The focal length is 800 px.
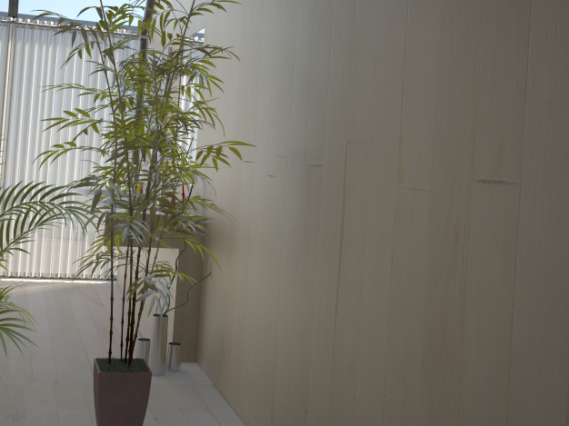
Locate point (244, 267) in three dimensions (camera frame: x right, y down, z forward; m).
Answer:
(-0.18, 0.24, 3.56)

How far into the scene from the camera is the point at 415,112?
212cm

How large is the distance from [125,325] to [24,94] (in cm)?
233

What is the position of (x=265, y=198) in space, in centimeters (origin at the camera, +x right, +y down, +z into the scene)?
(-8, -6, 331)

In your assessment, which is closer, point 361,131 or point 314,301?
point 361,131

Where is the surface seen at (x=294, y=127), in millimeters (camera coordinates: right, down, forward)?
(36, -321, 3018)

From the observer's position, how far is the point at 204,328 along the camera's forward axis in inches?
166

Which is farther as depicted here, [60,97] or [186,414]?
[60,97]

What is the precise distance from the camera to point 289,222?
9.91ft

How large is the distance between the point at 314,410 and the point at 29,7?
1502 centimetres

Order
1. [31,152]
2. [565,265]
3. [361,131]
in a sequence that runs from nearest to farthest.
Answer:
[565,265], [361,131], [31,152]

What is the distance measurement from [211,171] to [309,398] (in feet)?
5.75

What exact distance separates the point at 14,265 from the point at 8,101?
1321 millimetres

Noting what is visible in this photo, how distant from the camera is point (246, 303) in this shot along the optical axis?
3498 mm

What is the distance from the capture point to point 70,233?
21.3 feet

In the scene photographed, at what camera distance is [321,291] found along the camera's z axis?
8.85 feet

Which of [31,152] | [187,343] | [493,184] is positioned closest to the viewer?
[493,184]

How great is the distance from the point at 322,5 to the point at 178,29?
273 centimetres

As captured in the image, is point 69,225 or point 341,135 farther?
point 69,225

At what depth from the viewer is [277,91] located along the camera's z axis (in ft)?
10.6

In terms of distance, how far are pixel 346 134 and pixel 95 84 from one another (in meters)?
4.34

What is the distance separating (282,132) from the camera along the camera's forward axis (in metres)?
3.15

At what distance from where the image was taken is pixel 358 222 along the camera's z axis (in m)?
2.43
